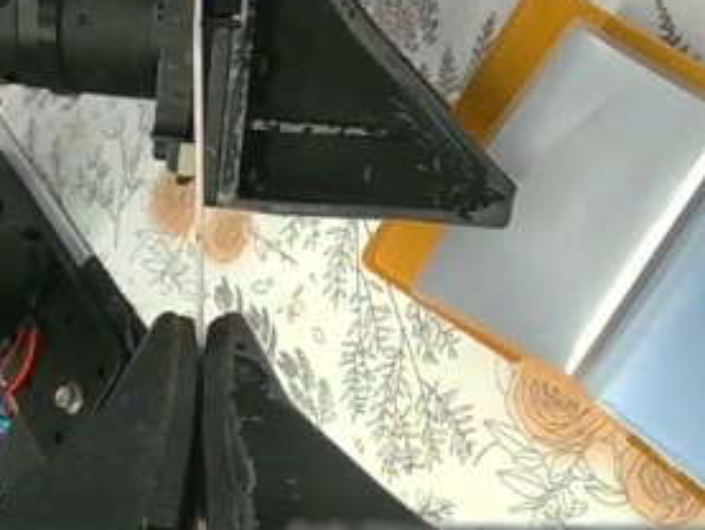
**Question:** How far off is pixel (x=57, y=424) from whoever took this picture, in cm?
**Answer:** Around 51.1 cm

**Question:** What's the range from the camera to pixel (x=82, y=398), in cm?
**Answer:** Around 50.3 cm

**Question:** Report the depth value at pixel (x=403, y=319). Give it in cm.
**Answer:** Around 40.7 cm

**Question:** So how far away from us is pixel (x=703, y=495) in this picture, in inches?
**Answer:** Around 12.7 in

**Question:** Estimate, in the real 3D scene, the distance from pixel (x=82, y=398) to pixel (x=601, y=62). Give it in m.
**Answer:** Around 0.290 m

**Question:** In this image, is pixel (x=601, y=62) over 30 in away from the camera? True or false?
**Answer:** False

